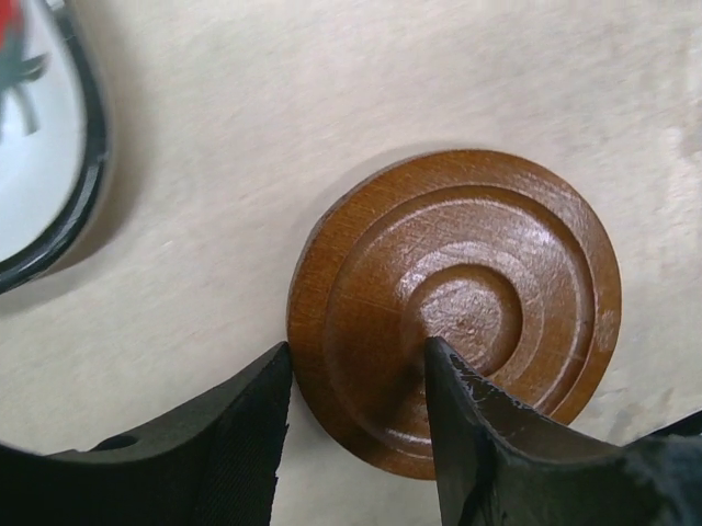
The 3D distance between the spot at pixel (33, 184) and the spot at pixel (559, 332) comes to 157mm.
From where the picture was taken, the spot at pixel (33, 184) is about 126mm away.
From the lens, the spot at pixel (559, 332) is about 148mm away.
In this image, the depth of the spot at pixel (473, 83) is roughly 142mm.
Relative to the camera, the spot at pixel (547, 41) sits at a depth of 142mm.
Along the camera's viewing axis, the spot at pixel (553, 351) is 149mm out.
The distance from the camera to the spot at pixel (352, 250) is 139mm.
